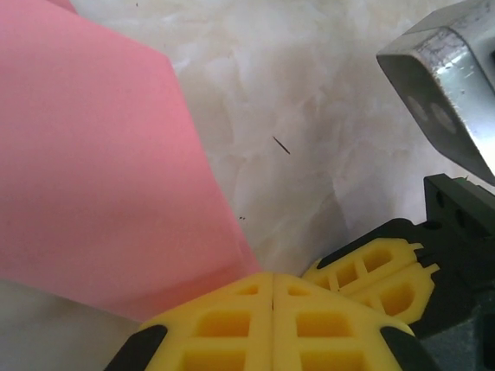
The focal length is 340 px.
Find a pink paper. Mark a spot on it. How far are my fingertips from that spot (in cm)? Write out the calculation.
Where the fingertips would meet: pixel (274, 290), depth ≈ 9.4 cm
Pink paper: pixel (118, 223), depth ≈ 8.6 cm
Ahead = object depth - fingertip depth = 8.6 - 9.4 = -0.8 cm
Right of the fingertips ≈ -4.0 cm
Down from the fingertips ≈ -2.0 cm
Distance = √(ahead² + right² + down²) = √((-0.8)² + (-4.0)² + (-2.0)²) = 4.5 cm
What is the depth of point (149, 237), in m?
0.091
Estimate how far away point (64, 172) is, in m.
0.078
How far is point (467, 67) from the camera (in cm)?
7.4
